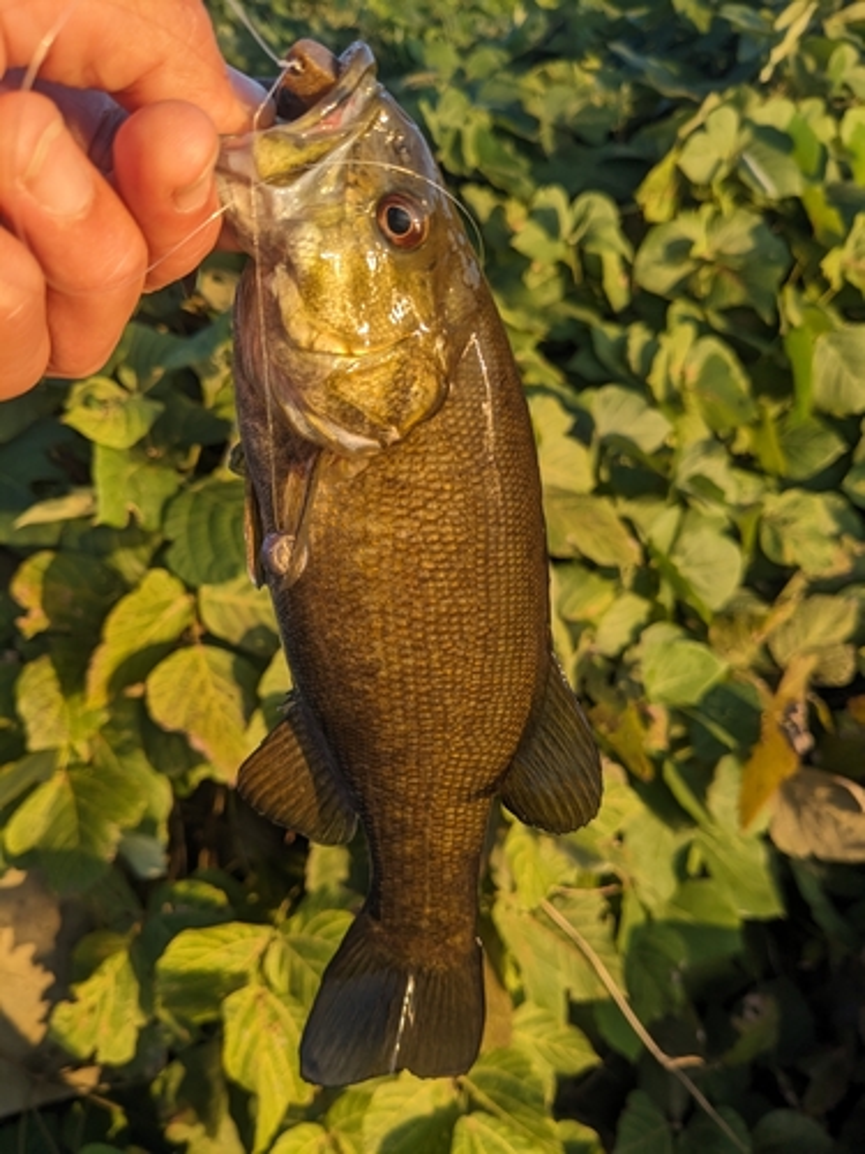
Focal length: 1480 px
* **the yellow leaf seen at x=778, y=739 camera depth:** 56.1 cm
